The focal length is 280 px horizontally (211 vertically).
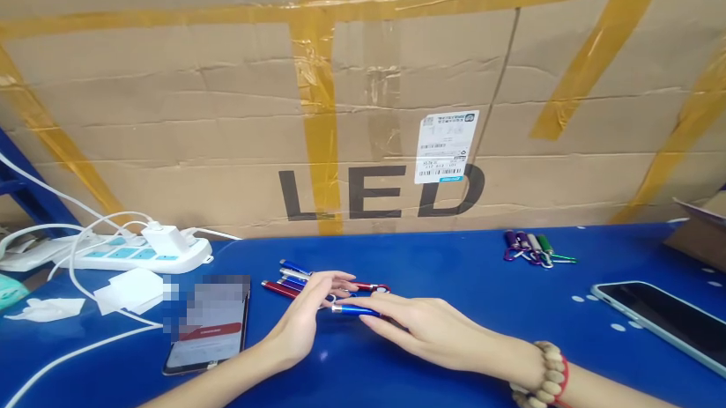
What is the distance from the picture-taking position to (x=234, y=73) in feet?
1.182

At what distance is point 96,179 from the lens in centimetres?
40.1

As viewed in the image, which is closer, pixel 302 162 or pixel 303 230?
pixel 302 162

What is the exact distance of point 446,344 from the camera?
21.9cm

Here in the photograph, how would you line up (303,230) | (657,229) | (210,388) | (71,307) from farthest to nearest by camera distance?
(657,229)
(303,230)
(71,307)
(210,388)

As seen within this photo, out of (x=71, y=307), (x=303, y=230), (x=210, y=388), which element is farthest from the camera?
(x=303, y=230)

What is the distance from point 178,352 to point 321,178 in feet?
1.163

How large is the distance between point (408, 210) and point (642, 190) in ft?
1.282

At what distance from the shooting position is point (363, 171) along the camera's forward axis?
46.1 centimetres

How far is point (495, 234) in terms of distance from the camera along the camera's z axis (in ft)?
1.679

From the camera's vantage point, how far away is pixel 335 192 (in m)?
0.472

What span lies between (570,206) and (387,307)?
46.3 cm

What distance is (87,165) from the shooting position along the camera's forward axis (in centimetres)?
39.0

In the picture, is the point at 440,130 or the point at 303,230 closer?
the point at 440,130

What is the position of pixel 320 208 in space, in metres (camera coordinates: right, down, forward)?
(-0.076, 0.011, 0.486)

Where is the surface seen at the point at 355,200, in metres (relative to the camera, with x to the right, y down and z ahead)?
(-0.015, -0.005, 0.484)

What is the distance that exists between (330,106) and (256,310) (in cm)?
36.4

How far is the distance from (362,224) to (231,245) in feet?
0.808

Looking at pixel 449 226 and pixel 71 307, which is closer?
pixel 71 307

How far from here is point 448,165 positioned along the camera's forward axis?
468mm

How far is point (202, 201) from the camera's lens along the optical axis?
0.449 meters

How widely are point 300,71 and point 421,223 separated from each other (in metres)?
0.352

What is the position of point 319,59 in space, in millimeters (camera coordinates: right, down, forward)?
(-54, -224, 369)
